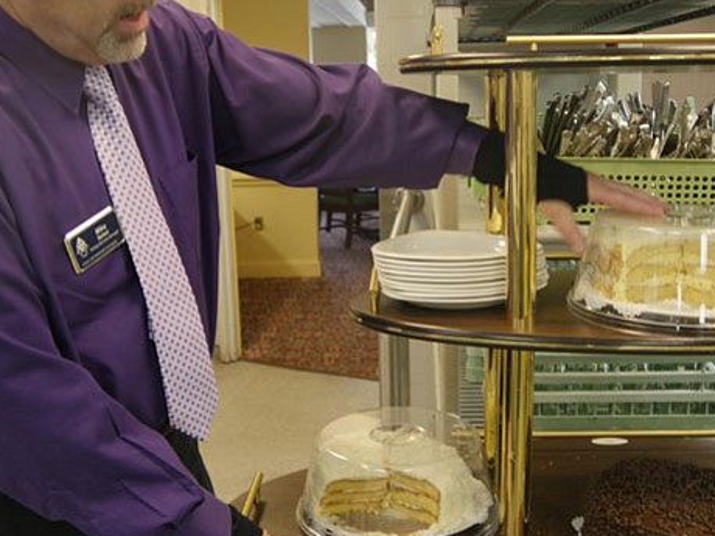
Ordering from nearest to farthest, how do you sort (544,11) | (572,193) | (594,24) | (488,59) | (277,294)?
(488,59), (572,193), (544,11), (594,24), (277,294)

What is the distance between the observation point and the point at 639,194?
135 cm

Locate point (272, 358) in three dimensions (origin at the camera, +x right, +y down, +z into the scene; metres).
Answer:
(-0.50, 0.53, 5.43)

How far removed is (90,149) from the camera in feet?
4.32

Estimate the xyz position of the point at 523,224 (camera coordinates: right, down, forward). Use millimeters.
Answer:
(217, -57, 1202)

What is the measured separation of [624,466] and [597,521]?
153 mm

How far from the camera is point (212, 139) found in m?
1.54

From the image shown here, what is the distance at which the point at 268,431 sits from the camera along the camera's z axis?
14.0 feet

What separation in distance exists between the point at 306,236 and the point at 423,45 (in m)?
4.26

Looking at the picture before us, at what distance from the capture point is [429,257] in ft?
4.16

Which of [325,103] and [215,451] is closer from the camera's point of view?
[325,103]

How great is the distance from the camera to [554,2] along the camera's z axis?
1.79 metres

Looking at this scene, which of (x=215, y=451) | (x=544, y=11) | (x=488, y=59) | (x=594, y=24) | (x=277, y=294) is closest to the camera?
(x=488, y=59)

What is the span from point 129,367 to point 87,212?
0.23 meters

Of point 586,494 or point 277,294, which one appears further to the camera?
point 277,294

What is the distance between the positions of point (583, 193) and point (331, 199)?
28.2ft

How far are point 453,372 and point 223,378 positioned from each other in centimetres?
275

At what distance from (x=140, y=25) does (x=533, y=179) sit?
1.89 feet

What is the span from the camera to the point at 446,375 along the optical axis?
2.55 meters

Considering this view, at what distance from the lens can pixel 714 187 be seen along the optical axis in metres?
1.73

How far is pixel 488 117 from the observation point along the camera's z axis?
1490 mm

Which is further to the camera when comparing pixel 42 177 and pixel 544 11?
pixel 544 11

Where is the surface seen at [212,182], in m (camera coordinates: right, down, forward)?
(-0.25, -0.14, 1.57)
